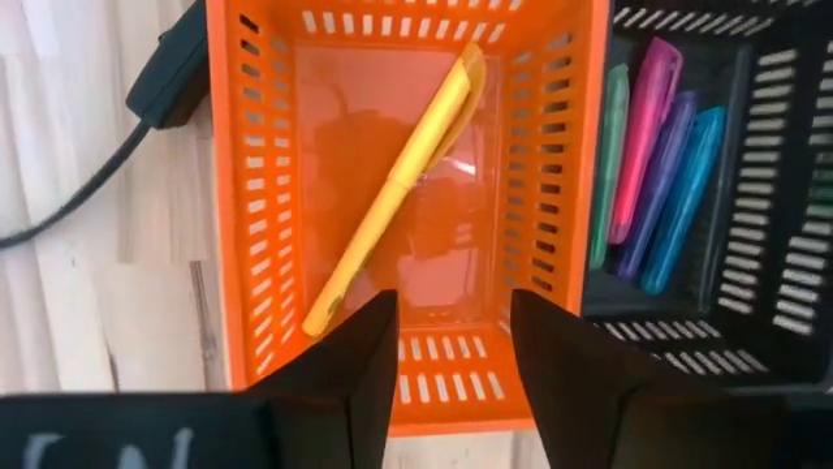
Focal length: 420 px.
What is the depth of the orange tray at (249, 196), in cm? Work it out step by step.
True span: about 11.2 cm
Edges: (218, 218), (587, 218)
Span in the image = 587 - 218 = 369 px
Depth = focal length * true span / span in the image = 420 * 11.2 / 369 = 12.7 cm
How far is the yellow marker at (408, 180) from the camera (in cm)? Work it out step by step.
True span: about 13.5 cm
Edges: (317, 336), (483, 54)
Span in the image = sqrt((483 - 317)^2 + (336 - 54)^2) = 327 px
Depth = focal length * true span / span in the image = 420 * 13.5 / 327 = 17.3 cm
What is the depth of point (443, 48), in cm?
17.1
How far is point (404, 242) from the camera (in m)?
0.186
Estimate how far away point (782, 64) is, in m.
0.175
